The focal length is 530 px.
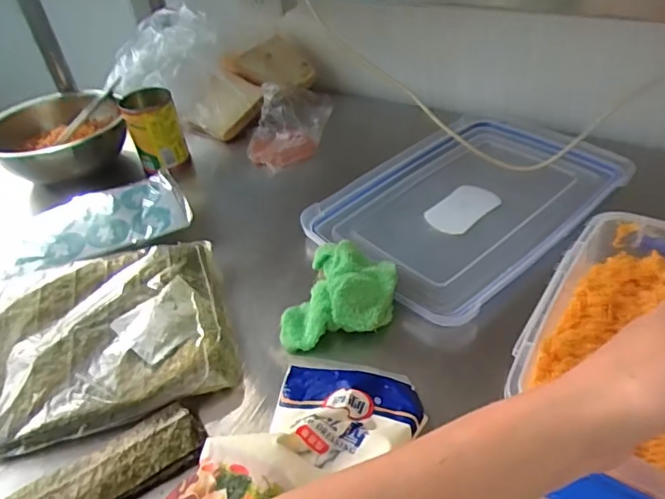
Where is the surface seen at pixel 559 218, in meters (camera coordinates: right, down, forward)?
(0.268, -0.037, 0.627)

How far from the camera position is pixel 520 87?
80.8 cm

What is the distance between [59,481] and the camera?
16.96 inches

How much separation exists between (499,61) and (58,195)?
70.4cm

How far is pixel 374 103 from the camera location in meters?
0.944

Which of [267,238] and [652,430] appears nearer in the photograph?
[652,430]

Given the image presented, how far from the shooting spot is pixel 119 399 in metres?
0.472

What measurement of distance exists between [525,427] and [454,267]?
357 mm

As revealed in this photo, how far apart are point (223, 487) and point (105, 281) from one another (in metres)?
0.295

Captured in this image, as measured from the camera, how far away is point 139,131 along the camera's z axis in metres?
0.773

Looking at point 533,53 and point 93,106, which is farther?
point 93,106

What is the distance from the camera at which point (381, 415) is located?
442 mm

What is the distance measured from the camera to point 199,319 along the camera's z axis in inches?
20.59

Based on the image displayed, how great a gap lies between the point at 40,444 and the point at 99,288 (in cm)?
16.2

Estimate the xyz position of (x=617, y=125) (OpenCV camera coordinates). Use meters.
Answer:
(0.425, -0.185, 0.792)

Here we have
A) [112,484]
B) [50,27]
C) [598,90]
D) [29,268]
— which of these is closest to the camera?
[112,484]

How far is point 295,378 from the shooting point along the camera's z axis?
490 millimetres

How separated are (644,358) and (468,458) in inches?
3.62

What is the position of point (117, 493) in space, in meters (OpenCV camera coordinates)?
(-0.170, 0.193, 0.418)

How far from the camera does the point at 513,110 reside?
0.828 m

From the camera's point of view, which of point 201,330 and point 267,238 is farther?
point 267,238

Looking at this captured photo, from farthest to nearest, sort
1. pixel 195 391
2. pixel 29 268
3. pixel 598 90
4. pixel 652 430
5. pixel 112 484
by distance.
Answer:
pixel 598 90, pixel 29 268, pixel 195 391, pixel 112 484, pixel 652 430

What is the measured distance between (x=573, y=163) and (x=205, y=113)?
578mm
